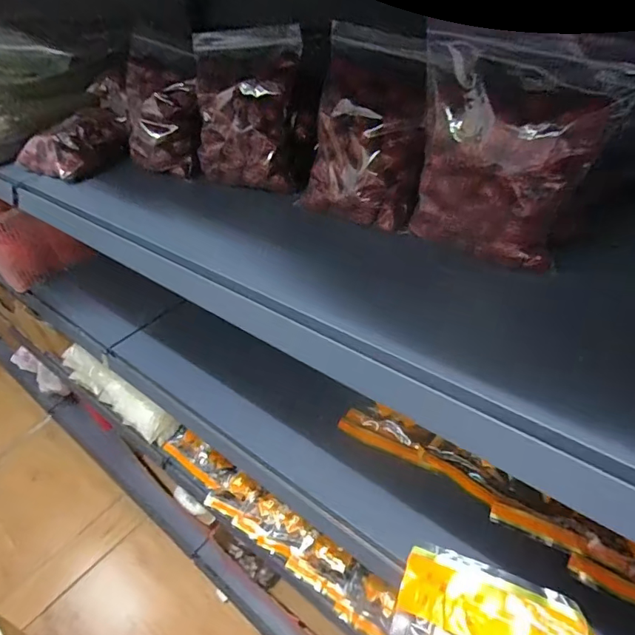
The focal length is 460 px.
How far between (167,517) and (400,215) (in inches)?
51.27

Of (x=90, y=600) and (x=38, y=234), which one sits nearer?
(x=38, y=234)

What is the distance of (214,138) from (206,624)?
4.364 ft

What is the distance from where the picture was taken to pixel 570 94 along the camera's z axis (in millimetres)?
293

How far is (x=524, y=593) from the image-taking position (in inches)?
11.32

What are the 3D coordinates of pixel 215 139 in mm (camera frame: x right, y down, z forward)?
(-114, -199, 516)

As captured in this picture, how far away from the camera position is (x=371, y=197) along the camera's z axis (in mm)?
431

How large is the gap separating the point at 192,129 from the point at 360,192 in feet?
0.87

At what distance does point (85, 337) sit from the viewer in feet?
2.95

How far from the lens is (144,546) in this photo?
1470 mm

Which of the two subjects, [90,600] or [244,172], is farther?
[90,600]

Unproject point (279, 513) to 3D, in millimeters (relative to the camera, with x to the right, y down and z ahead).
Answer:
(-75, 389, 914)

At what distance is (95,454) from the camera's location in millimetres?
1629

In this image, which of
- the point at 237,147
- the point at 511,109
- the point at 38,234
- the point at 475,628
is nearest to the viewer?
the point at 475,628

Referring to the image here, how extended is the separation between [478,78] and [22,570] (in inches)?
68.77

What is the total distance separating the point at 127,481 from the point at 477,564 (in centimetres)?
147.2

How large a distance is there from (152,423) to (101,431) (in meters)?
0.68

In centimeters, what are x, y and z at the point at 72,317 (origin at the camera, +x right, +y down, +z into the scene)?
(-49.4, 0.1, 93.3)

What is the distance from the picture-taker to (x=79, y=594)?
1330 millimetres

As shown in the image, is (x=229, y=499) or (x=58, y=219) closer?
(x=58, y=219)

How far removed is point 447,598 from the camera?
0.29 metres

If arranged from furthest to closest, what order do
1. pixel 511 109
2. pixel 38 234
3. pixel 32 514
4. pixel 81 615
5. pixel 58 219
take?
1. pixel 32 514
2. pixel 81 615
3. pixel 38 234
4. pixel 58 219
5. pixel 511 109

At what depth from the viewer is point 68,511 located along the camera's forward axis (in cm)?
152.7
